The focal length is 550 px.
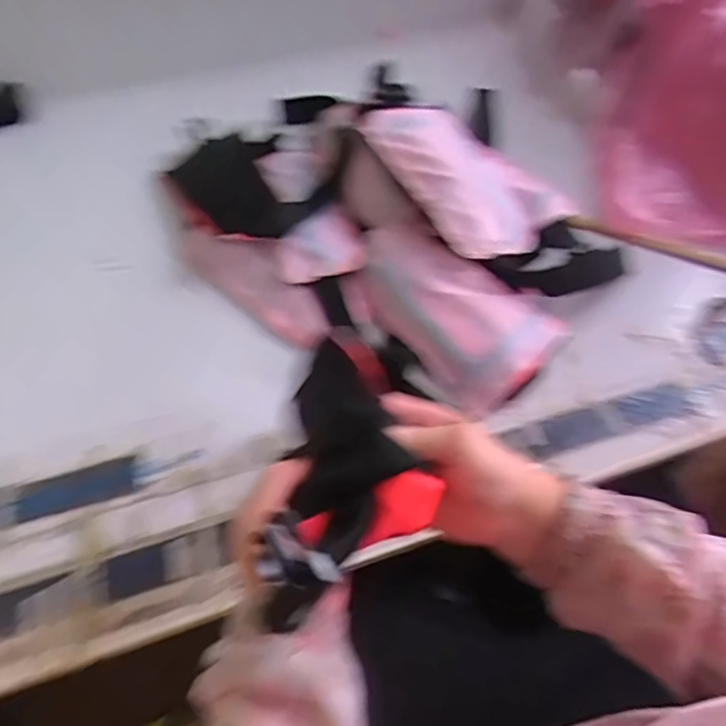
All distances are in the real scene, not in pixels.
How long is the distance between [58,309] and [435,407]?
53.8 cm

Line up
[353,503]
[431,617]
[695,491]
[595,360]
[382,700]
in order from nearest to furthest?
[353,503], [382,700], [431,617], [595,360], [695,491]

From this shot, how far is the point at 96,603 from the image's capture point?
46.0 centimetres

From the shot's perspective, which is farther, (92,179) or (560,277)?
(92,179)

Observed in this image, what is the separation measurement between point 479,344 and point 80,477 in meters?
0.41

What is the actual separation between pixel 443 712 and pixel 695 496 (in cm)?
92.7

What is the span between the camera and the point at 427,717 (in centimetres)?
44.7

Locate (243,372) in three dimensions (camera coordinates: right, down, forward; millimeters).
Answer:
(-124, 10, 571)

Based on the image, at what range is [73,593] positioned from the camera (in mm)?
463

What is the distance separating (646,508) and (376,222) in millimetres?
442

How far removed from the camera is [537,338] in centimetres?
57.4

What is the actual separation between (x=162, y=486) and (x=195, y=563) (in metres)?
0.08

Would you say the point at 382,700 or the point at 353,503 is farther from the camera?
the point at 382,700

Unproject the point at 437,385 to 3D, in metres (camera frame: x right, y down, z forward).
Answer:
(0.078, 0.024, 0.575)

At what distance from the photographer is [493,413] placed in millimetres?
550

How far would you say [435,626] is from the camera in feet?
1.69

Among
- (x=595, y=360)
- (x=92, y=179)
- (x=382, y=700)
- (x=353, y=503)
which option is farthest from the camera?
(x=92, y=179)

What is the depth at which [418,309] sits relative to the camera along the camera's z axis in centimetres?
58.8

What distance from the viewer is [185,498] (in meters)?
0.51

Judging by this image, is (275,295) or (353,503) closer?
(353,503)

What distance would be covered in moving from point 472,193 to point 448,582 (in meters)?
0.42

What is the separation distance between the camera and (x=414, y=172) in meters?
0.64

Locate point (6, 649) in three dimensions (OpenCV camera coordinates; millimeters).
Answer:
(-285, 229, 438)
